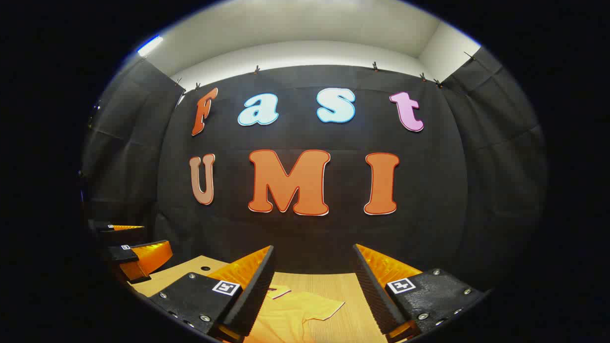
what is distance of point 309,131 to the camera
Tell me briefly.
The depth is 27in.
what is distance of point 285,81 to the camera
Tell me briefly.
The depth is 29in.
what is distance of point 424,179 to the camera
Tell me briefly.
The depth is 24in.
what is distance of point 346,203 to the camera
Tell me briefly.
The depth is 25in.
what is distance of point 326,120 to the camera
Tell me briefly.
The depth is 27in.
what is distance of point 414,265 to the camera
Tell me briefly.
The depth is 22in.
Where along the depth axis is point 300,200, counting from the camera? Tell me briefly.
I'd estimate 25in.
